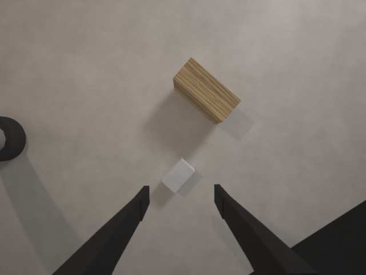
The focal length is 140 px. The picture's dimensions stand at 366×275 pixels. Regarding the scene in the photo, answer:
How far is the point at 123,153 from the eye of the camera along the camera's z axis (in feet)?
0.926

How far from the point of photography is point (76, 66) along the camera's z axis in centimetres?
27.7

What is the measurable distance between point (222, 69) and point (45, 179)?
429 mm

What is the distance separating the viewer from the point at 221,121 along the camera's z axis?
23.1cm

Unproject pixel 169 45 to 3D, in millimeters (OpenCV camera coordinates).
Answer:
(-29, -190, 281)

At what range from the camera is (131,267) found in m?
0.286

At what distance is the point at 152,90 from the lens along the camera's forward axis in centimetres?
28.2

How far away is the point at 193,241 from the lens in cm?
28.8

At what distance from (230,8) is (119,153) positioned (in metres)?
0.379

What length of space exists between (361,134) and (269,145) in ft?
0.661

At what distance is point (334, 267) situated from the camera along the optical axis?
1.146m

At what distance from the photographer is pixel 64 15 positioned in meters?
0.275

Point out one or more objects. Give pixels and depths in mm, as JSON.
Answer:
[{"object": "block", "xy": [178, 175], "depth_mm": 260}]

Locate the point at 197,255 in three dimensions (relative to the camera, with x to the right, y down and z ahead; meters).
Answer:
(0.032, 0.250, 0.289)

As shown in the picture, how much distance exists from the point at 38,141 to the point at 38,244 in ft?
0.697
